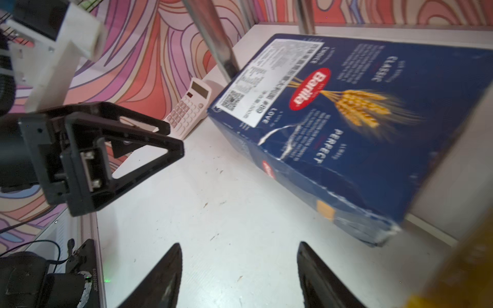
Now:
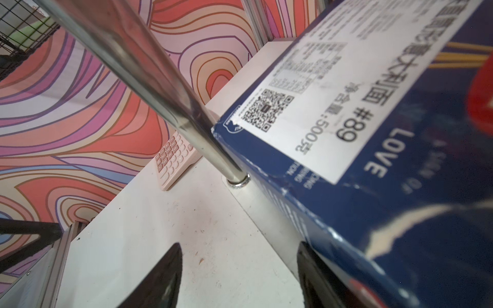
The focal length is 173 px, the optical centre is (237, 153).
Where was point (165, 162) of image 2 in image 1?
[178, 120]
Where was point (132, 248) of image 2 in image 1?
[161, 179]
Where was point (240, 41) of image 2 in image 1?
[232, 22]
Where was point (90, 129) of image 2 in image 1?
[106, 94]
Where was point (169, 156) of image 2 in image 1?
[181, 115]
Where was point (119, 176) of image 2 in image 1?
hidden
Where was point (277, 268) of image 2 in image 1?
hidden
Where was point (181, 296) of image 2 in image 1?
[210, 191]
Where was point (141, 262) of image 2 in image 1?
[172, 185]
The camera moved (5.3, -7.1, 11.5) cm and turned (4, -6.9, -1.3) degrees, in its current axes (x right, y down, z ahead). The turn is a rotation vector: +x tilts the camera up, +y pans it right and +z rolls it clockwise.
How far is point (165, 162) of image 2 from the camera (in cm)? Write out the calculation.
In image 1: (178, 120)
Lens distortion: small
Corrected for the turn = (178, 120) rotated by (-4, 6.9, 1.3) degrees = (202, 132)
Parallax in x = 202 − 165 = 37 px
Pixels from centre = 202 − 237 = -35 px
Depth = (focal length × move right − pixels from centre × move ahead) / parallax = (173 × 5.3 − (-35) × 11.5) / 37 = (916.9 − (-402.5)) / 37 = 1319.4 / 37 = 35.7 cm
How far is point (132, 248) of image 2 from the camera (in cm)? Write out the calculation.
In image 1: (161, 179)
Lens distortion: small, but non-square pixels can throw off triangulation
Depth ≈ 29.7 cm
